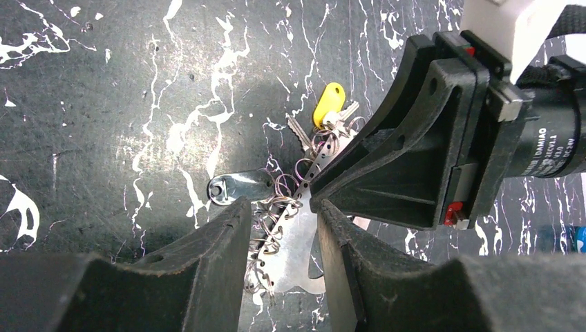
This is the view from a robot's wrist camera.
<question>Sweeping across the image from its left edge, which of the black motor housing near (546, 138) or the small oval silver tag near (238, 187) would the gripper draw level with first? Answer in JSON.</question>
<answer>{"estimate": "the small oval silver tag"}</answer>
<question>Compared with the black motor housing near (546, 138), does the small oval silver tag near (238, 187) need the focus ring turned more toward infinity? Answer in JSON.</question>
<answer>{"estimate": "yes"}</answer>
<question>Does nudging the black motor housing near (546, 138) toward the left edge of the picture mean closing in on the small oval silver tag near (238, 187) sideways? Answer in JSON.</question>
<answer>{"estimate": "yes"}</answer>
